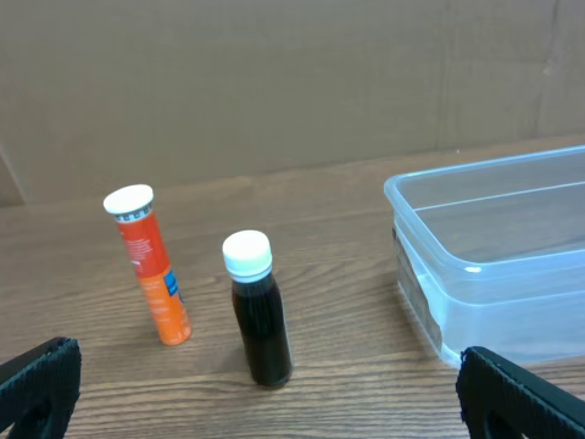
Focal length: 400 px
Question: I want to know how far pixel column 379, row 326 is from the camera. Use centimeters.
Answer: 32.6 cm

Question: Which is further into the scene, pixel column 254, row 368 or pixel column 436, row 223?
Answer: pixel column 436, row 223

Question: Farther one, pixel column 440, row 177 or pixel column 552, row 55?
Answer: pixel column 552, row 55

Question: Give me the depth of pixel column 375, row 328. Use centimeters.
Answer: 32.4 cm

Question: What distance separates pixel column 552, row 55 from pixel column 379, row 326 (centimeters)?
Answer: 49.7 cm

